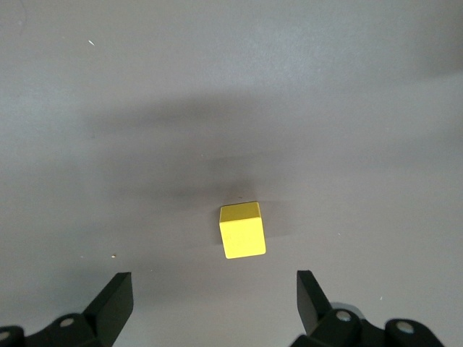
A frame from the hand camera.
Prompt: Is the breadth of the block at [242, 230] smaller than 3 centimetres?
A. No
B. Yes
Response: A

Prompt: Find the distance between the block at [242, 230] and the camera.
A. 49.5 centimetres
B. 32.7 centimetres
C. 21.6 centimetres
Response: B

